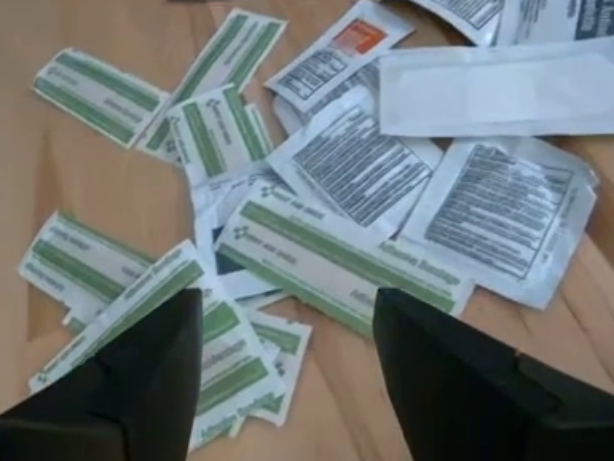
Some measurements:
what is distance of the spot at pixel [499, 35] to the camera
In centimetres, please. 21.6 centimetres.
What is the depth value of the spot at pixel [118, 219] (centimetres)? 22.4 centimetres.
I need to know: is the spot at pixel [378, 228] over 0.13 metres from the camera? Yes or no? Yes.
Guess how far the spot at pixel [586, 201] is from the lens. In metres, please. 0.181 metres.
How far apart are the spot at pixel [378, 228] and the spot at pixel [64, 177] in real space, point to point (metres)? 0.155 metres.
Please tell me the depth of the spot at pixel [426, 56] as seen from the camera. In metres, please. 0.211 metres.
